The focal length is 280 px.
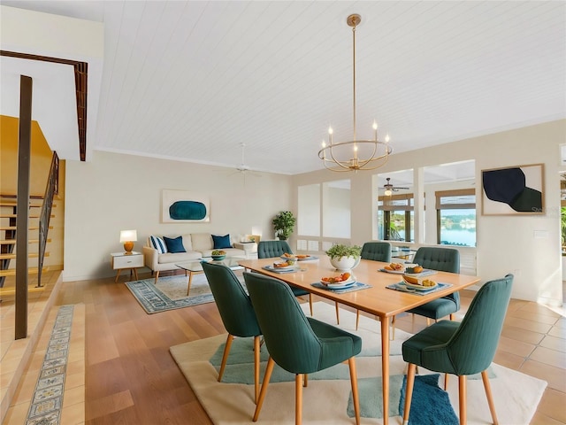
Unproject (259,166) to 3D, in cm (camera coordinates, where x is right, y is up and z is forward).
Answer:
(-63, 122, 745)

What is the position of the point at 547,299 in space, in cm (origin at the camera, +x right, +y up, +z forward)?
(368, -121, 388)

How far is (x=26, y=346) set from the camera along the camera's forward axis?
230cm

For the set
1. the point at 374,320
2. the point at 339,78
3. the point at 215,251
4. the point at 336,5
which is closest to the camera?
the point at 336,5

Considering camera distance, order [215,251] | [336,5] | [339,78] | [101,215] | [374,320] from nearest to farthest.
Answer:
[336,5]
[339,78]
[374,320]
[215,251]
[101,215]

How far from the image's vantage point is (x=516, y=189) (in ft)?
13.5

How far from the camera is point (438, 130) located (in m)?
4.35

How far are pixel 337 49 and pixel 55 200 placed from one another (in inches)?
216

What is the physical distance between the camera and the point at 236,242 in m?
7.04

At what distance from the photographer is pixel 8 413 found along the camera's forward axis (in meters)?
1.72

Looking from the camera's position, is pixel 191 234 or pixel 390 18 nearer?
pixel 390 18

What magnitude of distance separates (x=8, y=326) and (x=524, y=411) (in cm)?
420

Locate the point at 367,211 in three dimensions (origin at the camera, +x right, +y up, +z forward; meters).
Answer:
(1.84, 0.03, 6.09)

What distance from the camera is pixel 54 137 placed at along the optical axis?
154 inches

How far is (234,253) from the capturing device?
6160 millimetres

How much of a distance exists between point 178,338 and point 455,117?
4.36m

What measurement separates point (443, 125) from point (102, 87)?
4.44 metres

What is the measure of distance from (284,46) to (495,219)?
13.6 feet

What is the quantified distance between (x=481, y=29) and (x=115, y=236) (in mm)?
6305

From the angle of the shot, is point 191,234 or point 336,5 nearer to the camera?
point 336,5

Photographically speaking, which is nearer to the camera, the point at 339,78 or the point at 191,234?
the point at 339,78

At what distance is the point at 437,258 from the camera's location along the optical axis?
9.09ft

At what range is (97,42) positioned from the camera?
200 centimetres
